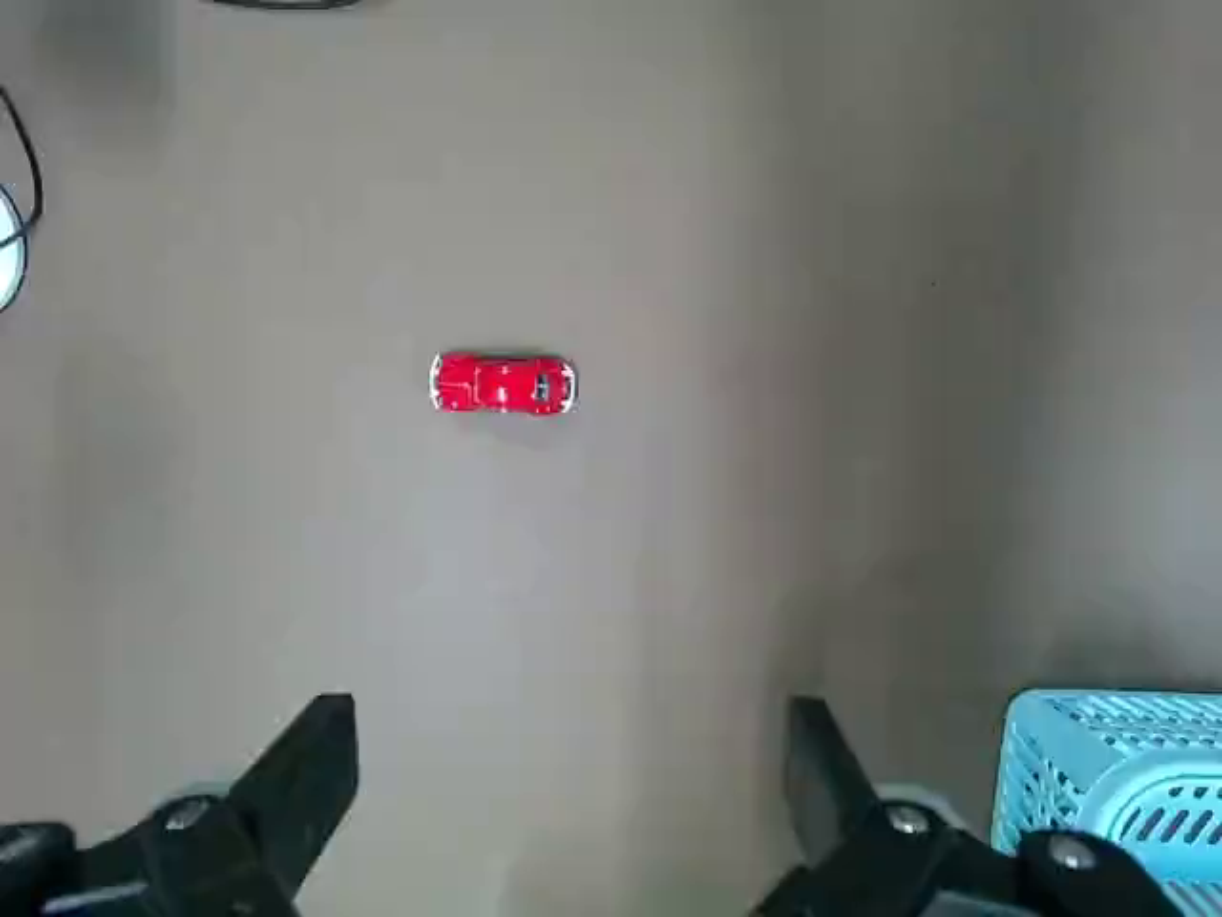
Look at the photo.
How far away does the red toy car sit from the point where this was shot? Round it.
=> 23 inches.
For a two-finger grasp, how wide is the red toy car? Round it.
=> 2 inches.
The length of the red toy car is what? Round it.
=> 5 inches.
